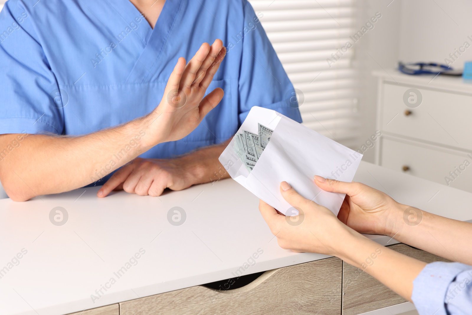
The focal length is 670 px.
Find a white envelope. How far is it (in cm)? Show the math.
Location: (291, 161)
Endpoints: (226, 147), (353, 175)
Span in pixels = sqrt((353 - 226)^2 + (175 - 147)^2) = 130 px
Actual span ≈ 20.0 cm
Depth = focal length * actual span / span in pixels = 670 * 20.0 / 130 = 103.1 cm
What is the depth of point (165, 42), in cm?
136.5
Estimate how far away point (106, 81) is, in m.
1.326
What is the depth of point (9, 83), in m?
1.231
